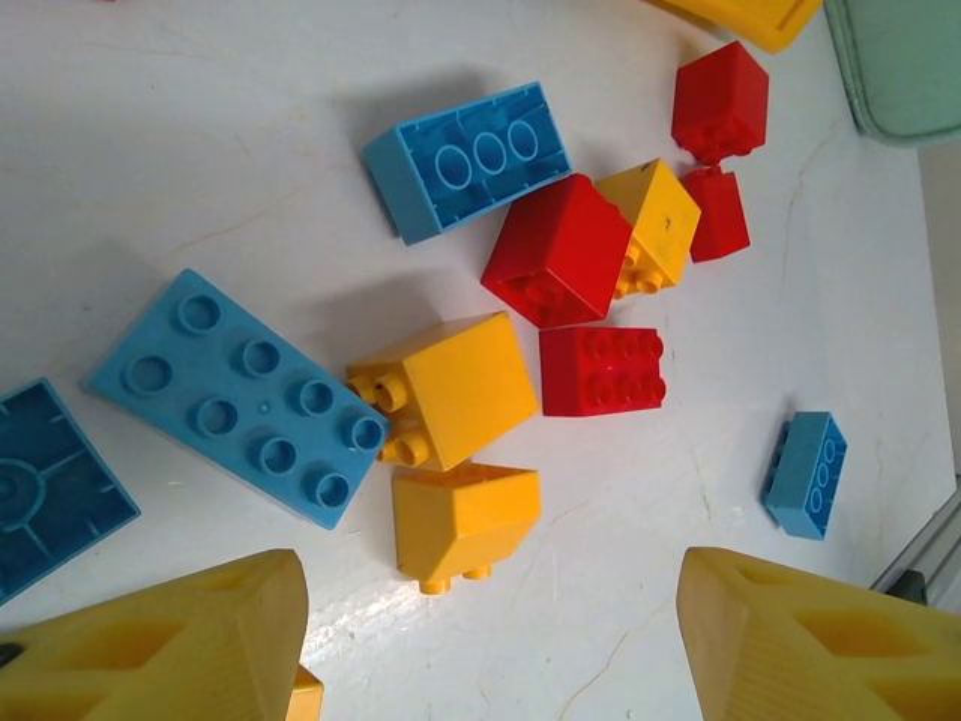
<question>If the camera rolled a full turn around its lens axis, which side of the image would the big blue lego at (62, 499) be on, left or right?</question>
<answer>Left.</answer>
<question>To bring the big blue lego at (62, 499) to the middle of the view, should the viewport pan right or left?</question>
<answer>Left.</answer>
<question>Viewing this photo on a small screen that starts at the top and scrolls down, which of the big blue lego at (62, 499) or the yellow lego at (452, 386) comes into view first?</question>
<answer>The yellow lego.</answer>
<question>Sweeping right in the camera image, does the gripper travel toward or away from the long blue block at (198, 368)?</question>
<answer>Away from.</answer>
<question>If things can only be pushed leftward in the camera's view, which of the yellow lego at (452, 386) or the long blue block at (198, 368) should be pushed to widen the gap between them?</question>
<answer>The long blue block.</answer>
